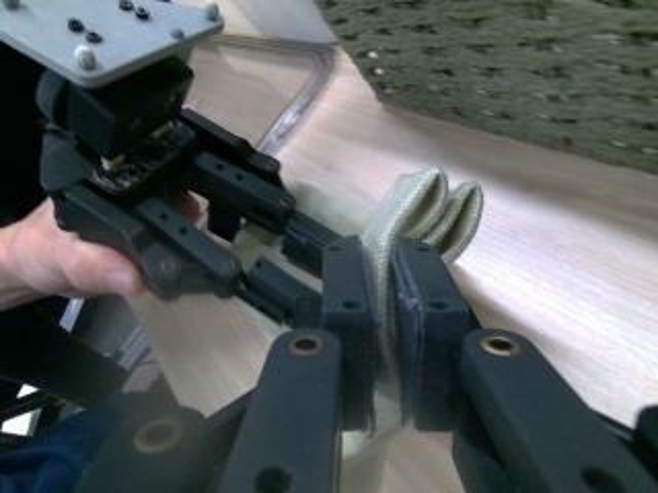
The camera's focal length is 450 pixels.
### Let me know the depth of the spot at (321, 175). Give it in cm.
Roughly 25.8 centimeters.

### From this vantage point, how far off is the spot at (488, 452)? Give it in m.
Roughly 0.062 meters.

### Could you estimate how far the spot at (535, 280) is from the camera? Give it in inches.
Roughly 6.3 inches.

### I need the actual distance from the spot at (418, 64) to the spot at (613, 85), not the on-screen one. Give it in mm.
Roughly 86 millimeters.

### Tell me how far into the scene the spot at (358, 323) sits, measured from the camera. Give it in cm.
Roughly 7.5 centimeters.

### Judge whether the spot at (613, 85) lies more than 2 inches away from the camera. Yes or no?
Yes.

